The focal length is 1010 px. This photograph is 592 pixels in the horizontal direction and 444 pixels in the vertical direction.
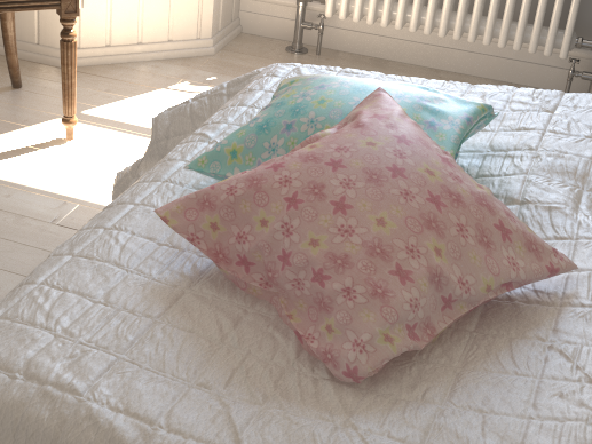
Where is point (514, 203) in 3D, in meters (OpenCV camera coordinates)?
(0.31, -0.03, 1.46)

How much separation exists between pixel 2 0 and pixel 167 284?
1496 mm

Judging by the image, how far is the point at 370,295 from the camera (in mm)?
1085

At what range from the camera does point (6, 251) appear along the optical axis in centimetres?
218

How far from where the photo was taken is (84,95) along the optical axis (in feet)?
9.81

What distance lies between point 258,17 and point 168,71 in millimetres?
526

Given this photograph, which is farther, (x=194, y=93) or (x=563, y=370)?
(x=194, y=93)

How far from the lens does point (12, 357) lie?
1043 millimetres

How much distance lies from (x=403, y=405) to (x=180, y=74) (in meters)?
2.31

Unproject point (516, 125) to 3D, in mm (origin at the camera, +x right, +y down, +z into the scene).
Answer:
(359, -159, 1681)

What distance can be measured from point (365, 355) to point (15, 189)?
1574 mm

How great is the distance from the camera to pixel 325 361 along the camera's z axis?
109 cm

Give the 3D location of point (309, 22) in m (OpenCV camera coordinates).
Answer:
(0.05, -0.69, 3.47)

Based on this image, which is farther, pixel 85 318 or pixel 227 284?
pixel 227 284

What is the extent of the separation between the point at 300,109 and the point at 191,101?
2.08 ft

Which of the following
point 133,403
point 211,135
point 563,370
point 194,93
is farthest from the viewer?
point 194,93

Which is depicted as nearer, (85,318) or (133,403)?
(133,403)

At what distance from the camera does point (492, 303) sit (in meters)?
1.25

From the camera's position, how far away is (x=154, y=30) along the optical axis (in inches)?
129

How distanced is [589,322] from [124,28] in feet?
7.67

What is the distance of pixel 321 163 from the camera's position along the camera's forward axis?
3.96ft

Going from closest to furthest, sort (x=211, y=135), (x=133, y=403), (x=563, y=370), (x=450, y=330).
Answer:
1. (x=133, y=403)
2. (x=563, y=370)
3. (x=450, y=330)
4. (x=211, y=135)

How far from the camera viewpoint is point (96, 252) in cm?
126
